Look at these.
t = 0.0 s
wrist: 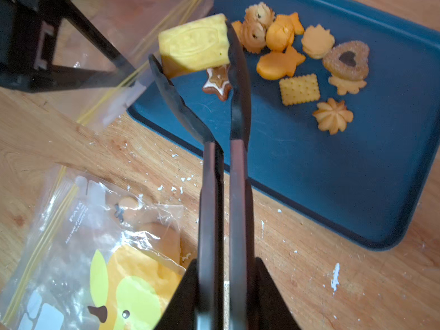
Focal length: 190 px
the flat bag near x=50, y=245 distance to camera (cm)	23.7
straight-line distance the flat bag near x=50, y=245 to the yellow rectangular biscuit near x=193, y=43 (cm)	27.4
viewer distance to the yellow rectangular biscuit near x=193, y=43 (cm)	12.3
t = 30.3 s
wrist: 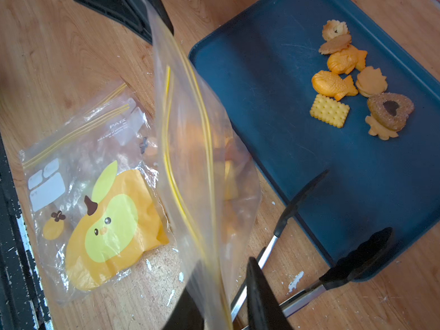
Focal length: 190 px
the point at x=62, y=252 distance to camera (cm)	24.6
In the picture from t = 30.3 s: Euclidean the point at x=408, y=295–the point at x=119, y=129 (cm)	43.1
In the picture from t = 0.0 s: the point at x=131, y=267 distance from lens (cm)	20.2
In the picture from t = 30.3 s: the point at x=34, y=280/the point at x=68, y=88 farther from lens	point at x=68, y=88
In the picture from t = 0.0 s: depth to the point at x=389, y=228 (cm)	21.2
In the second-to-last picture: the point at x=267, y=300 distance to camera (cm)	6.8
